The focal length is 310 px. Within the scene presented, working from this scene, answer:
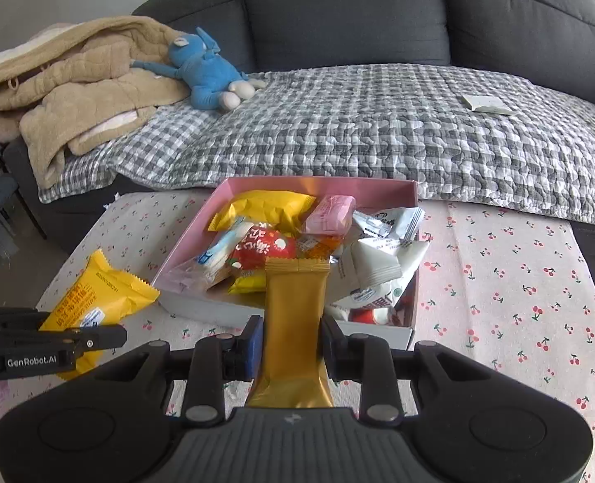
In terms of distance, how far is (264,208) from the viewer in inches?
13.75

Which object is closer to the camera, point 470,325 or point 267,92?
point 470,325

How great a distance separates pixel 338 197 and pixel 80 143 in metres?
0.653

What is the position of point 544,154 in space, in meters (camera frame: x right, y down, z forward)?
(0.351, -0.127, 0.318)

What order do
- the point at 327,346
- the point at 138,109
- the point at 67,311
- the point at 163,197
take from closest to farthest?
the point at 327,346 < the point at 67,311 < the point at 163,197 < the point at 138,109

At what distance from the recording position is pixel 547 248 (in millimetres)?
286

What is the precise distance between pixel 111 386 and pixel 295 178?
1.146 ft

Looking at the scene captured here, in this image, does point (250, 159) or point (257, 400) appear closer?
point (257, 400)

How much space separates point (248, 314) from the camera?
25.6 cm

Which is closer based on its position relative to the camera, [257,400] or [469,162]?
[257,400]

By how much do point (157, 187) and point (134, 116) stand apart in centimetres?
32.0

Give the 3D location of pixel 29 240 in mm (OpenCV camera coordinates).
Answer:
(-1496, -25, 1227)

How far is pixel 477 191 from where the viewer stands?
338 millimetres

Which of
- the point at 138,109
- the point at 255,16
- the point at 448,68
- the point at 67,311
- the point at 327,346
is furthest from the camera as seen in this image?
the point at 255,16

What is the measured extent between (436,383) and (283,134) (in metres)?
0.440

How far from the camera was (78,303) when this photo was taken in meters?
0.186

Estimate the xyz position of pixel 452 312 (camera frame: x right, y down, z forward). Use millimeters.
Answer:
(148, 67, 260)

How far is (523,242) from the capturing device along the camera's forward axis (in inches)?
11.85

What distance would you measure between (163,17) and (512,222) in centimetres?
118.2

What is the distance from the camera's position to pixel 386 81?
58.0 cm

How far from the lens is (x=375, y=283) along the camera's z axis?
0.651 feet

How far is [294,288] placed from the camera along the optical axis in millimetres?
132

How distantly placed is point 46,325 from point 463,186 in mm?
456
